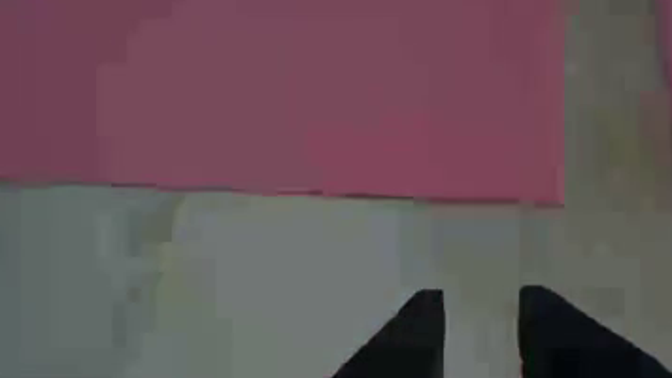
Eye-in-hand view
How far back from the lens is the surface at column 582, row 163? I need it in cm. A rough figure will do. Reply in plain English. I'd say 19 centimetres.
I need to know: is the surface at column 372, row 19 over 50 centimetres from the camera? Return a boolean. False
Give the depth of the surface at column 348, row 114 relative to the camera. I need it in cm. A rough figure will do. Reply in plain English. The depth is 23 centimetres.
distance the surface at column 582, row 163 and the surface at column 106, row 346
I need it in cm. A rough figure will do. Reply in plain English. Close to 16 centimetres.
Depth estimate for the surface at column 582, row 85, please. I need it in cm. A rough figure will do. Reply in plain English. Approximately 20 centimetres.
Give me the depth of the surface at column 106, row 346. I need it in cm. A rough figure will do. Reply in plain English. Somewhere near 20 centimetres.
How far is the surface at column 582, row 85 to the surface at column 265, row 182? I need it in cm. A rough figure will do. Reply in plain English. 12 centimetres or so.
